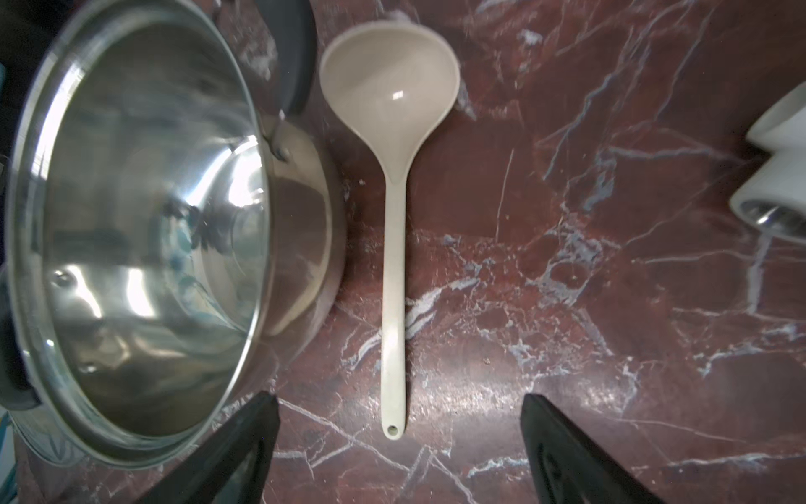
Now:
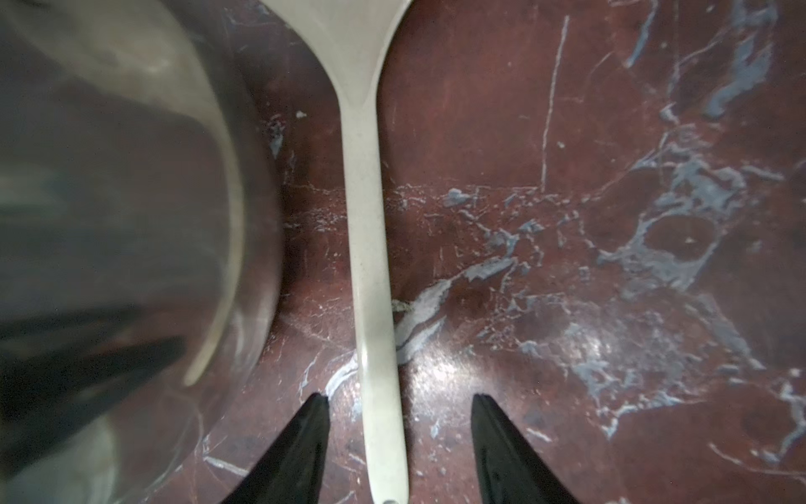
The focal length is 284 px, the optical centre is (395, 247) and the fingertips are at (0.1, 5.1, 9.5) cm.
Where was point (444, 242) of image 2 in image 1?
[439, 265]
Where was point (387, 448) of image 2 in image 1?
[394, 389]
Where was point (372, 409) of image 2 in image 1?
[387, 364]
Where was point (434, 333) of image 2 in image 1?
[429, 320]
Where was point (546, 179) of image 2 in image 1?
[498, 235]
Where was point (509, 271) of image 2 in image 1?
[475, 286]
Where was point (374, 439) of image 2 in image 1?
[386, 382]
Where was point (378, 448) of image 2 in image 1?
[389, 388]
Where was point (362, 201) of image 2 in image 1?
[393, 236]
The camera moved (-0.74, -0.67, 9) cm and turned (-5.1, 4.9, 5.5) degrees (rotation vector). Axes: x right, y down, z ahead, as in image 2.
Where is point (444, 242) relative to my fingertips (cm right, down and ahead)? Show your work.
In image 1: (439, 265)
Lens distortion: small
With the camera's turn undone = (439, 265) rotated by (5.1, -4.9, -5.5) degrees = (415, 237)
Disparity in x = 415 - 444 = -29 px
Pixels from centre = 415 - 395 = 20 px
Depth = (focal length * move right - pixels from centre * move ahead) / disparity = (284 * (-0.74) - 20 * 9) / (-29) = (-210.16 - 180) / (-29) = -390.16 / (-29) = 13.5 cm
Right of the camera = (x - centre x) * depth / focal length = (444 - 395) * 13.5 / 284 = 2.3 cm
Down from the camera = (y - centre y) * depth / focal length = (242 - 247) * 13.5 / 284 = -0.2 cm
Offset = (right, down, depth) - fingertips = (2.3, -0.2, 13.5) - (0.1, 5.1, 9.5) = (2.2, -5.3, 4.0) cm
Would closing now pinch that exact spot? no
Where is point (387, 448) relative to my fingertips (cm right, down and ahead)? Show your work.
In image 1: (394, 389)
Lens distortion: small
With the camera's turn undone = (394, 389) rotated by (5.1, -4.9, -5.5) degrees = (382, 360)
Disparity in y = 360 - 448 = -88 px
Pixels from centre = 360 - 247 = 113 px
Depth = (focal length * move down - pixels from centre * move ahead) / disparity = (284 * (-0.67) - 113 * 9) / (-88) = (-190.28 - 1017) / (-88) = -1207.28 / (-88) = 13.7 cm
Right of the camera: about -0.4 cm
Down from the camera: about 9.0 cm
Offset = (right, down, depth) - fingertips = (-0.4, 9.0, 13.7) - (0.1, 5.1, 9.5) = (-0.5, 3.9, 4.2) cm
Would closing now pinch that exact spot? no
